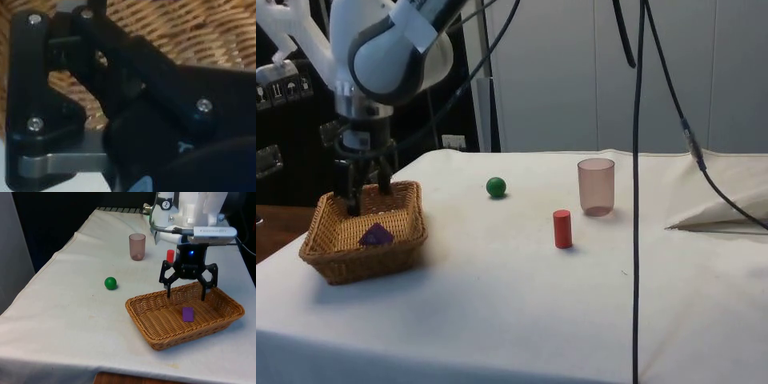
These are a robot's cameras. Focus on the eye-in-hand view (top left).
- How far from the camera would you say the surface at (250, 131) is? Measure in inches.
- around 5.4 inches
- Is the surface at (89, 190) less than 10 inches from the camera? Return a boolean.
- false
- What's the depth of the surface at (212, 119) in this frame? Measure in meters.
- around 0.135 meters
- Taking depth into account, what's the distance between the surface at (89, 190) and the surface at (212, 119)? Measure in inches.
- around 11.6 inches
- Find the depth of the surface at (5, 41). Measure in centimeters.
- around 32.0 centimeters
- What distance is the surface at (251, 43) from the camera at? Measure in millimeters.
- around 321 millimeters
